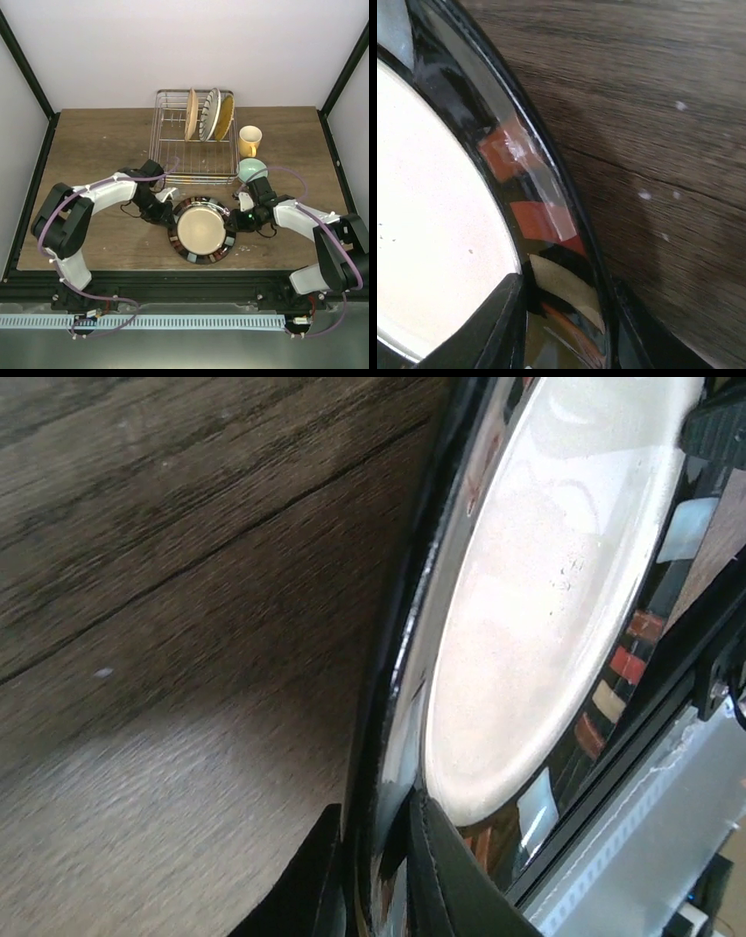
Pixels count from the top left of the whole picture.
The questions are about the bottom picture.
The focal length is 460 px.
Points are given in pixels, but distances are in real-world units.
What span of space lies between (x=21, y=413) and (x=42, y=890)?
9.6 cm

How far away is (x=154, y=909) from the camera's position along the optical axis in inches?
4.69

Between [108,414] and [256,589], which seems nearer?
[108,414]

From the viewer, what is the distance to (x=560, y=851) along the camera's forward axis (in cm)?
28.0

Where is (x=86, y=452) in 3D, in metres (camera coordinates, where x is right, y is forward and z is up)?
(-0.051, 0.078, 0.036)

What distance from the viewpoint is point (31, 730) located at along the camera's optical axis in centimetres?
8.8

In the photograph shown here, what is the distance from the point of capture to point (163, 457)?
85 mm

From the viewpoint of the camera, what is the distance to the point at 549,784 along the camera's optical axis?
0.181 m

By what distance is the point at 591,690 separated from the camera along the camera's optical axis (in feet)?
0.623

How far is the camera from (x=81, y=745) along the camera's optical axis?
0.094 m

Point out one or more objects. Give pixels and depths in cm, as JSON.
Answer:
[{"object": "plate", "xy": [548, 612], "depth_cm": 14.5}]

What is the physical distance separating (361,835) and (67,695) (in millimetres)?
65

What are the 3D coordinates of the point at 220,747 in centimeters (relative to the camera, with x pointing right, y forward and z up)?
(-4.0, 11.4, -2.2)

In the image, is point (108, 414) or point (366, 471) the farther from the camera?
point (366, 471)

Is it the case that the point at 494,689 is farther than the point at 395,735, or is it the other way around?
the point at 494,689

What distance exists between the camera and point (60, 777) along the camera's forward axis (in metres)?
0.094

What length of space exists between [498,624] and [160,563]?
85 millimetres
